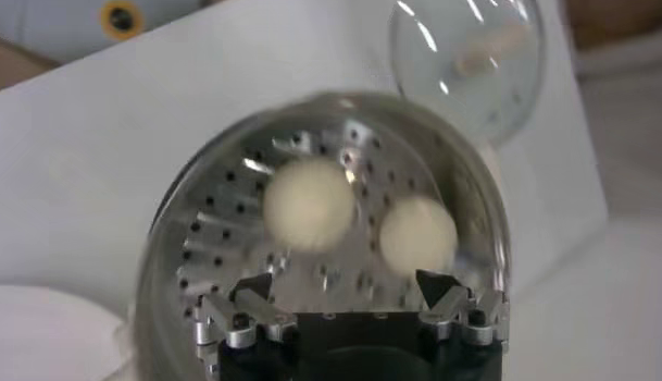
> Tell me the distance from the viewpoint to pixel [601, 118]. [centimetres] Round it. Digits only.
110
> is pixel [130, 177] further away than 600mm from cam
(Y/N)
N
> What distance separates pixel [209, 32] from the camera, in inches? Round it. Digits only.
16
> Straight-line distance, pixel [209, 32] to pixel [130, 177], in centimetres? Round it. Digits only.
19
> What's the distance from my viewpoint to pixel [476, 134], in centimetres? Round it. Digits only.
56
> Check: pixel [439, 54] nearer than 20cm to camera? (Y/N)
N
